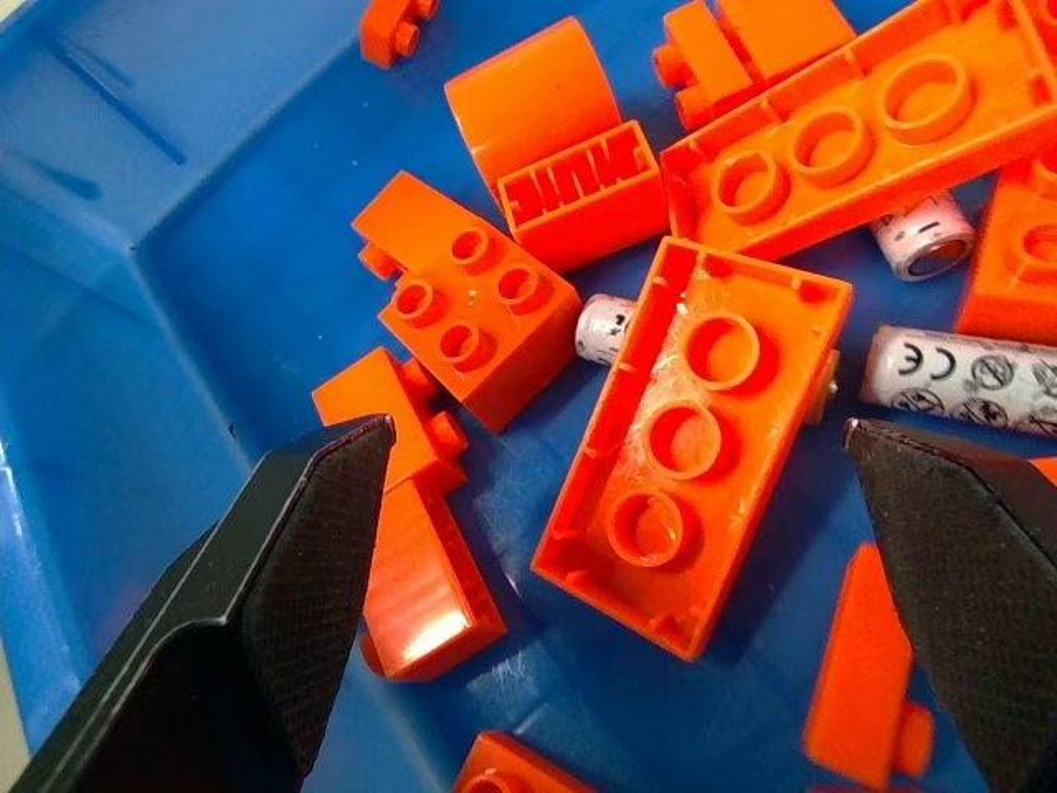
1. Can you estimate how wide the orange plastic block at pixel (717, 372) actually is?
About 3.2 centimeters
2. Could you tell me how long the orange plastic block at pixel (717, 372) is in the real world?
About 6.4 centimeters
